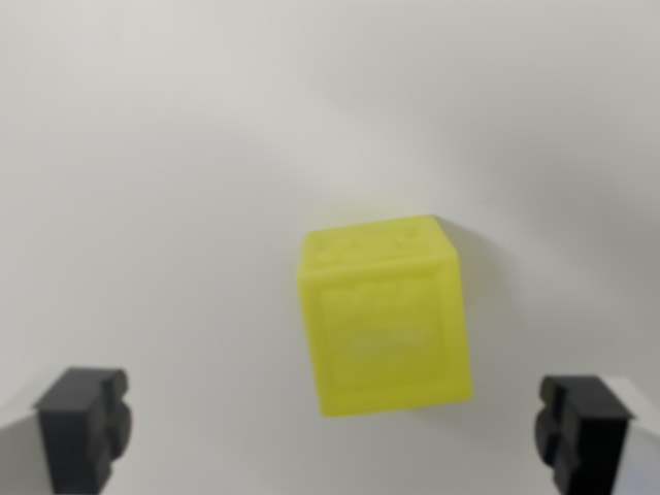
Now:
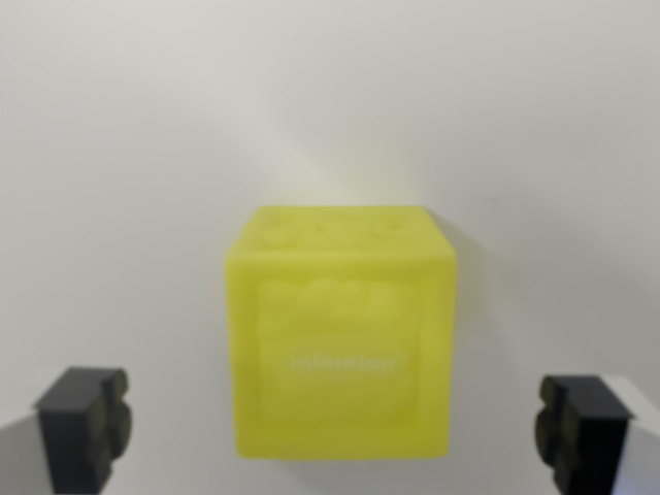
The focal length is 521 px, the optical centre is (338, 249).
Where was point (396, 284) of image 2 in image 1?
[417, 280]
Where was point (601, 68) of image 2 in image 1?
[556, 89]
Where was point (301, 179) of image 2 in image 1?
[336, 208]
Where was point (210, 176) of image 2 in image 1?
[268, 215]
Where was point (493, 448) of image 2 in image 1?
[517, 394]
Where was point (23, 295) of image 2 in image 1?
[140, 323]
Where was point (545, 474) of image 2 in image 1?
hidden
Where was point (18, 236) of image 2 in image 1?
[132, 280]
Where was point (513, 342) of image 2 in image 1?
[519, 309]
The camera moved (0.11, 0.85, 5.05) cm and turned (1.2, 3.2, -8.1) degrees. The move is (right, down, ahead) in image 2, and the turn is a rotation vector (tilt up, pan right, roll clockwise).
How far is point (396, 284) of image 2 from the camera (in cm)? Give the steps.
In image 1: (417, 280)
Lens distortion: small
With the camera's turn undone = (417, 280) rotated by (-1.2, -3.2, 8.1) degrees = (382, 299)
Shift in y = 299 − 284 = 15 px
Pixels from centre = 299 − 249 = 50 px
Depth = (focal length × move down − pixels from centre × move ahead) / shift = (521 × 0.85 − 50 × 5.05) / 15 = (442.85 − 252.5) / 15 = 190.35 / 15 = 12.7 cm
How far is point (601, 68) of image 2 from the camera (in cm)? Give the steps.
In image 1: (556, 89)
Lens distortion: small
With the camera's turn undone = (556, 89) rotated by (-1.2, -3.2, 8.1) degrees = (540, 134)
Shift in y = 134 − 68 = 66 px
Pixels from centre = 134 − 249 = -115 px
Depth = (focal length × move down − pixels from centre × move ahead) / shift = (521 × 0.85 − (-115) × 5.05) / 66 = (442.85 − (-580.75)) / 66 = 1023.6 / 66 = 15.5 cm
